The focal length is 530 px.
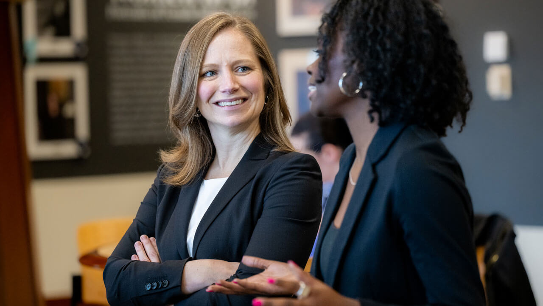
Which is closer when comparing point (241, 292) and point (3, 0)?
point (3, 0)

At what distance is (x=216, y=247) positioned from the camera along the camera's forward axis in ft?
5.99

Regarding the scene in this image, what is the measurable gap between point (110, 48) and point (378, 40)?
437cm

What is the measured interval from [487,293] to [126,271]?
1.88m

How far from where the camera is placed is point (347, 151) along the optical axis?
1721 millimetres

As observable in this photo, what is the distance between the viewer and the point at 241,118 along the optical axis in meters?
1.97

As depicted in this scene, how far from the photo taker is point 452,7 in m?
5.73

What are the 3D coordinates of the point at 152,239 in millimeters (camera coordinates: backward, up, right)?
(-2035, -334, -463)

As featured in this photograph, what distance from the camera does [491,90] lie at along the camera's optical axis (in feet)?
18.1

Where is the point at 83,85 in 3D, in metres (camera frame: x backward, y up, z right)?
(-5.12, 0.66, -1.83)

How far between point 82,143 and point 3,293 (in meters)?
4.89

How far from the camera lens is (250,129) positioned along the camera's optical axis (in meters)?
2.07

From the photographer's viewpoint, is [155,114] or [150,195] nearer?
[150,195]

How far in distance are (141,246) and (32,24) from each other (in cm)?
377

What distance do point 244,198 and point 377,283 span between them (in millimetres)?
690

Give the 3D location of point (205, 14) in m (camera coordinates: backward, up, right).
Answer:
(-5.51, 1.45, -0.69)

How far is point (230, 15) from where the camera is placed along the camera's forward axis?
208 centimetres

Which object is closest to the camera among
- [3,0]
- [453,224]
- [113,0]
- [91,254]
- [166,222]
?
[3,0]

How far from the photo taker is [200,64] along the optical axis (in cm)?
197

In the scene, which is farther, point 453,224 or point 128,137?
point 128,137

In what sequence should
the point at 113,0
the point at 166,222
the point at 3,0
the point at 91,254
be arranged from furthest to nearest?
the point at 113,0
the point at 91,254
the point at 166,222
the point at 3,0

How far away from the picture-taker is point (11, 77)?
1.71ft

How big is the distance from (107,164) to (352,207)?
4.28m
